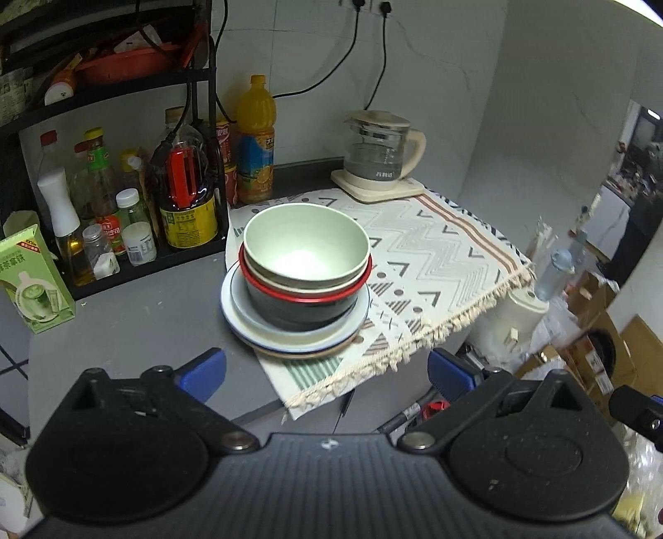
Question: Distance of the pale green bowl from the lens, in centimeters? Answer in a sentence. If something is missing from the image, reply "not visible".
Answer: In this image, the depth of the pale green bowl is roughly 40.9 cm.

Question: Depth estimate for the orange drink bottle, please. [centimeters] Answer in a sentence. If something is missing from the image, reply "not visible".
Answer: The estimated depth of the orange drink bottle from the camera is 55.3 cm.

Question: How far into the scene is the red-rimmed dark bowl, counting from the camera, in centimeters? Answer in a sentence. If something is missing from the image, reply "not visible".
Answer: The photo places the red-rimmed dark bowl at a depth of 33.1 cm.

